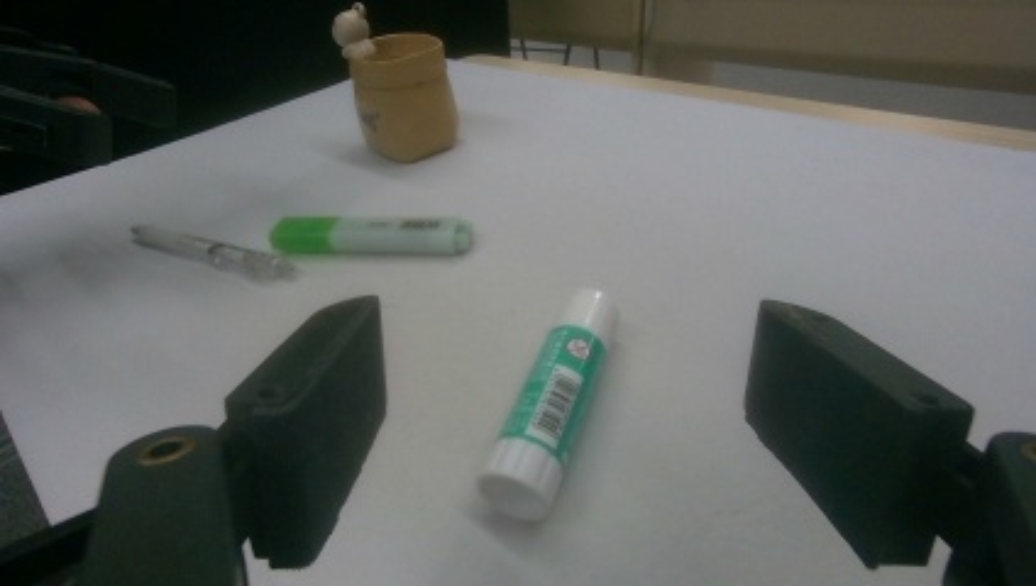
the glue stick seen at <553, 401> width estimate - 2.2 centimetres
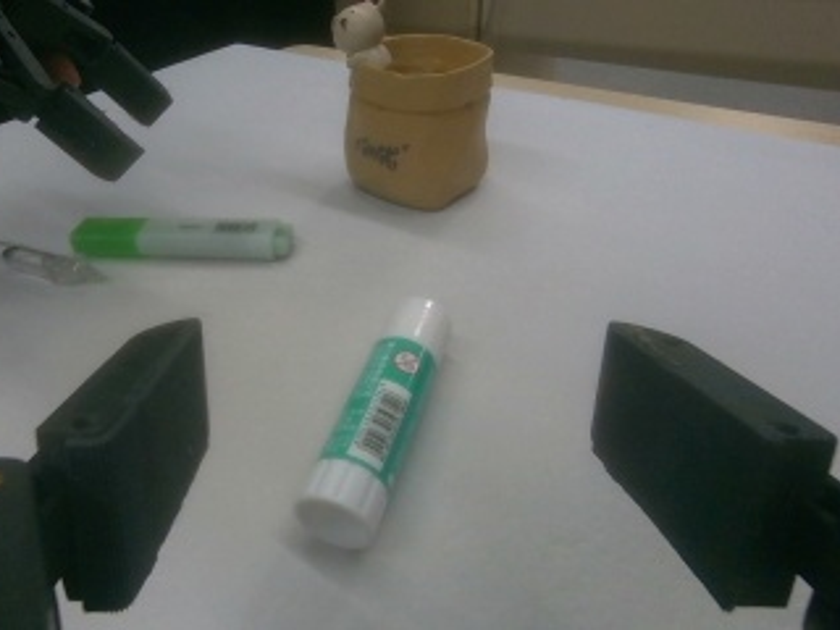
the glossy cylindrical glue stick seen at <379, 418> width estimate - 2.4 centimetres
